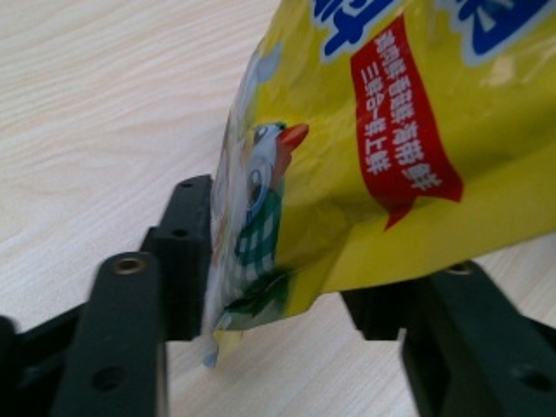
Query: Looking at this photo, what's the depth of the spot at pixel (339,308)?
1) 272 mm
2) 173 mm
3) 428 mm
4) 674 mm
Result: 2
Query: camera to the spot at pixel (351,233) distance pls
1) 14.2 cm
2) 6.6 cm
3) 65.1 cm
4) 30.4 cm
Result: 2
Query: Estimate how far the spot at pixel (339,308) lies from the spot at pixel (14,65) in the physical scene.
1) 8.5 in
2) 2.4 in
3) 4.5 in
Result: 1
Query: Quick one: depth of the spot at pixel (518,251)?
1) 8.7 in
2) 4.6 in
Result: 1
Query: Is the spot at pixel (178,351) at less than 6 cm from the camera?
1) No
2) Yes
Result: 1
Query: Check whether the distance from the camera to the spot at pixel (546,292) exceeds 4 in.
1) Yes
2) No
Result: 1
